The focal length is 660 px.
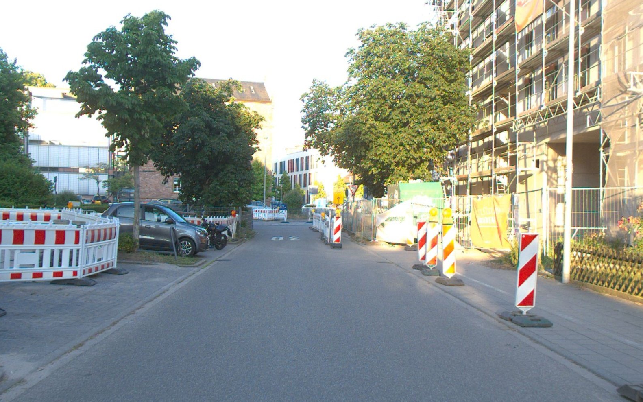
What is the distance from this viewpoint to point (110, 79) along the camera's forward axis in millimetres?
17689

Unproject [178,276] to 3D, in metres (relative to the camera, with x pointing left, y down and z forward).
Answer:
(3.27, 1.66, 14.94)

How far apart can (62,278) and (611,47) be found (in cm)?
1602

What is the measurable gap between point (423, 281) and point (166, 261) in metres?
6.97

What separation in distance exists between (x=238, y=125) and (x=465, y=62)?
478 inches

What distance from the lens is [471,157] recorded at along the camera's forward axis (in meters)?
38.7

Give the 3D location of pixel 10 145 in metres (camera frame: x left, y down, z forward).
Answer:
(21.04, -3.62, 43.99)

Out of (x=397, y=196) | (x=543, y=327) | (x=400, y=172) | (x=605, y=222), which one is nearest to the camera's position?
(x=543, y=327)

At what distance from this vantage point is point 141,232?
65.7 feet

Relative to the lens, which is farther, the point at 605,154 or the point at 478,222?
the point at 478,222

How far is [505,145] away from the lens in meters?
32.6

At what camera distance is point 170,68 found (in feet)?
57.9

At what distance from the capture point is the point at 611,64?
63.0 ft

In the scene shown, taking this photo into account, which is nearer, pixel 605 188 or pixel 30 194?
pixel 605 188

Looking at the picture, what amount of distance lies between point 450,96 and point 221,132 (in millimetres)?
11854

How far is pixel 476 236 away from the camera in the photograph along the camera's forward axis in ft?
79.0

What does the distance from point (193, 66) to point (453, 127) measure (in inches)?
629

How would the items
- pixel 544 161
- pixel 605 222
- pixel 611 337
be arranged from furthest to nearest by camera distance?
pixel 544 161 > pixel 605 222 > pixel 611 337

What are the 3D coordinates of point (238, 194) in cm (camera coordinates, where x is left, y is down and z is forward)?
(409, -32, 3245)

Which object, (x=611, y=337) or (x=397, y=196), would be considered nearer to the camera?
(x=611, y=337)

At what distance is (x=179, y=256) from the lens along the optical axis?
61.2ft

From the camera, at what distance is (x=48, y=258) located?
1367cm

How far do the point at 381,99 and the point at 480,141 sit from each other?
7.78m
